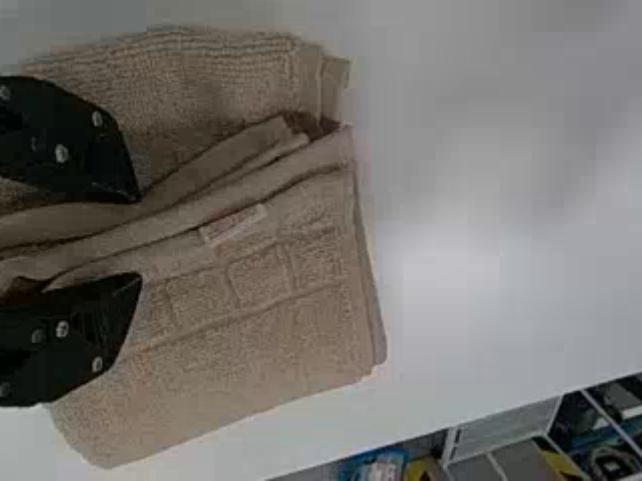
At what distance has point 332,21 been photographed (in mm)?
193

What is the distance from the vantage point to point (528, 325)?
1.172 feet

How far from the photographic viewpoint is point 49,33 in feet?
0.520

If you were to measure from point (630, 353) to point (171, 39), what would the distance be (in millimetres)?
476

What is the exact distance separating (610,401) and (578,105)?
2.535 metres

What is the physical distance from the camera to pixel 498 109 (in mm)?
246

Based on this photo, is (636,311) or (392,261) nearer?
(392,261)

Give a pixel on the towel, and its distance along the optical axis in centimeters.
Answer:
(229, 331), 21.8 centimeters

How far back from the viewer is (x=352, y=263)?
0.747 feet

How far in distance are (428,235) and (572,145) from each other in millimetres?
104

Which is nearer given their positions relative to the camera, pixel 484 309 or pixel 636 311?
pixel 484 309

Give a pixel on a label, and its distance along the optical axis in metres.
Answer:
(233, 227), 0.194 metres

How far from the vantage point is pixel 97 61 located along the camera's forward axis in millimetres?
163

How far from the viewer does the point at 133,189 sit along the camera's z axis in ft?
0.579

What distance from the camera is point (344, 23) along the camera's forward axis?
7.69 inches

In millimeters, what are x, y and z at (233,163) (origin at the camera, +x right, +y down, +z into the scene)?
(-39, -34, 192)

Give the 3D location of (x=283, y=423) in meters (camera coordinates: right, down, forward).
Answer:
(-0.029, 0.138, 0.326)

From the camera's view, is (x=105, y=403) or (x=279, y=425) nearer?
(x=105, y=403)

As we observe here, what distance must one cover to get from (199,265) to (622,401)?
106.96 inches
